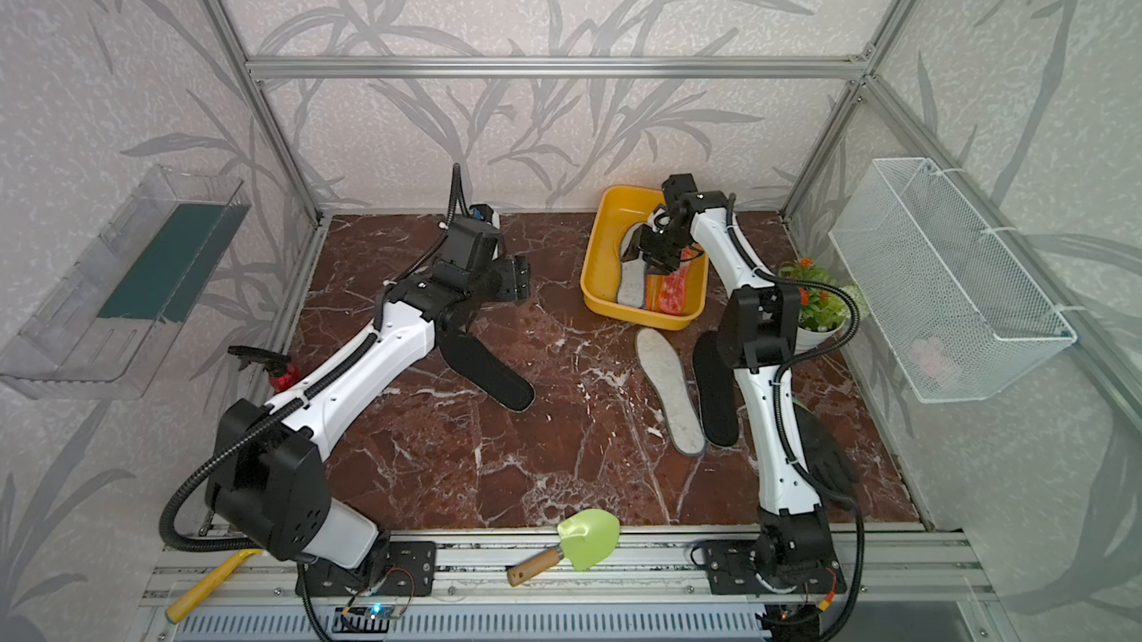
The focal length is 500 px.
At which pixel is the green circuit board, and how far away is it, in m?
(375, 610), 0.717 m
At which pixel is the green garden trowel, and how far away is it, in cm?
(589, 538), 77.7 cm
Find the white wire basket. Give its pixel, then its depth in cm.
(974, 327), 61.8 cm
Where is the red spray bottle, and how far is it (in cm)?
(247, 355), 80.1 cm
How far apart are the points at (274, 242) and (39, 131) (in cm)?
54.4
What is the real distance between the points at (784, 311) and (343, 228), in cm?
96.0
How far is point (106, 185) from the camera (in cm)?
68.1
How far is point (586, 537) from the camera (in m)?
0.778
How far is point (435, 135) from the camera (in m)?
1.100
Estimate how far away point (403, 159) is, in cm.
114.8
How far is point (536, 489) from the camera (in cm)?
82.9
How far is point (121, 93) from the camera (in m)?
0.695
